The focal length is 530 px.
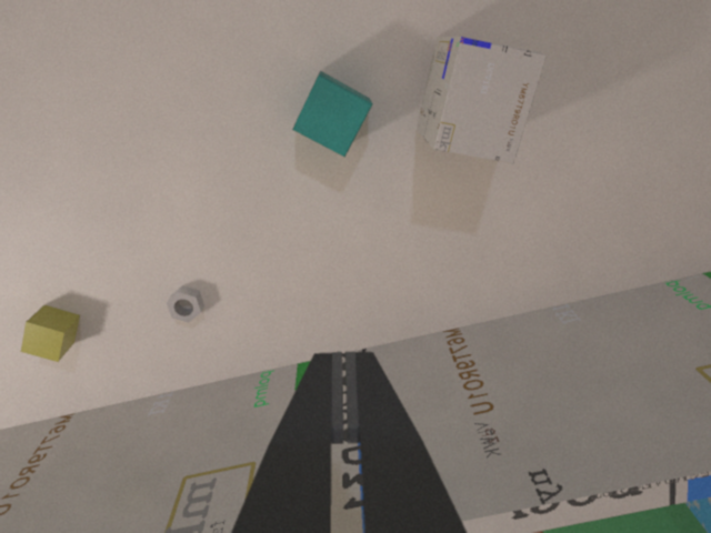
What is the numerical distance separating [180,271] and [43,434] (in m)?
0.203

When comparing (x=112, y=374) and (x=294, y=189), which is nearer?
(x=294, y=189)

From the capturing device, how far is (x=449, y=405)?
0.389m

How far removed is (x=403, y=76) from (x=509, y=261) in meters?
0.179

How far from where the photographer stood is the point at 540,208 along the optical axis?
1.435 feet

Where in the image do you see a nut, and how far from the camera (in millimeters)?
[182,311], 456 millimeters

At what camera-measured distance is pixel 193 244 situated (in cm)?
43.9

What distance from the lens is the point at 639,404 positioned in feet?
1.138

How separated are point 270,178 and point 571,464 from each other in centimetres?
29.1

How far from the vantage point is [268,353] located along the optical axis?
19.03 inches

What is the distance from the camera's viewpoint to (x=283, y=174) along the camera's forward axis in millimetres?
418

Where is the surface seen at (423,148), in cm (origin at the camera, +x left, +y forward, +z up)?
(-5.3, 41.4, 9.3)

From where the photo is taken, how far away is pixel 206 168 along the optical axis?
41.4 cm

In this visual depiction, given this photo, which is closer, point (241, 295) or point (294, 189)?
point (294, 189)

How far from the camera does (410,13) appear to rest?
1.232ft

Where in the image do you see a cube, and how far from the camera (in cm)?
[332, 113], 36.1 cm

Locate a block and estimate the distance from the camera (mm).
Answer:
(50, 333), 433 mm

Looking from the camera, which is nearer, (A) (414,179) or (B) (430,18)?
(B) (430,18)

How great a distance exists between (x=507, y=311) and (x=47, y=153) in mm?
399

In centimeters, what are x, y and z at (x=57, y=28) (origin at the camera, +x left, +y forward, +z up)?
(20.9, 37.1, 16.7)
